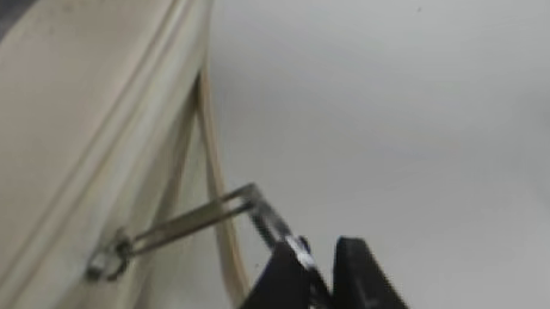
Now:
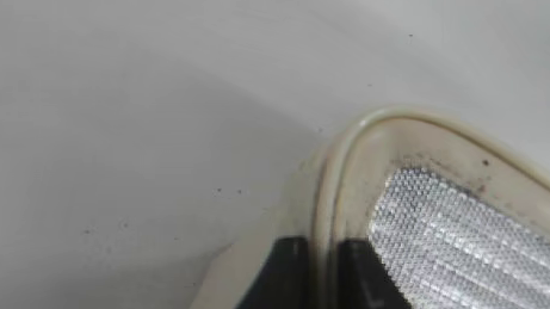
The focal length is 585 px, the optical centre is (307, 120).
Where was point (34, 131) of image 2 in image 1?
out of view
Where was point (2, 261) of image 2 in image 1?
out of view
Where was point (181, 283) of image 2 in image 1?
out of view
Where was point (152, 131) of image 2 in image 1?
out of view
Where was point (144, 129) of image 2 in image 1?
out of view
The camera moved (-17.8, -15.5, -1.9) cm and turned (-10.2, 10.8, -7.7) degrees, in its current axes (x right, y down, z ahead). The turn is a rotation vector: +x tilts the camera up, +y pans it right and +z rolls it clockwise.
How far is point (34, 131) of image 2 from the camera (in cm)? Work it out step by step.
Match in image 1: out of view, so can't triangulate
Depth by eye ~ 24.2 cm
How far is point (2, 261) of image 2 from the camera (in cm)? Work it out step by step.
Match in image 1: out of view, so can't triangulate
Depth by eye ~ 22.5 cm
